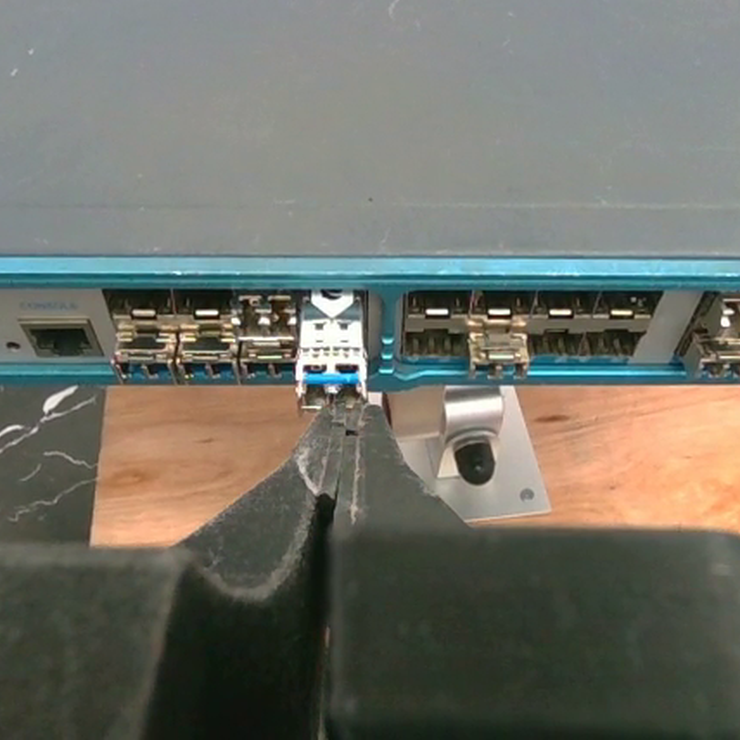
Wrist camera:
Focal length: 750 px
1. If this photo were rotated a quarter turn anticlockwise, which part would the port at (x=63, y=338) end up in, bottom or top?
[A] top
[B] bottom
B
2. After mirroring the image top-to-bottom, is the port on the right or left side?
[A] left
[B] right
A
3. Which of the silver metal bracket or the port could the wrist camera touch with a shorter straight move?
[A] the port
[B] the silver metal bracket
A
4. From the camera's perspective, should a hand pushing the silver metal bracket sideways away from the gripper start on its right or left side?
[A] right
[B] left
B
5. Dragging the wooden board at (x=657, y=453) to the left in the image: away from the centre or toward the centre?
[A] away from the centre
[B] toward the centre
B
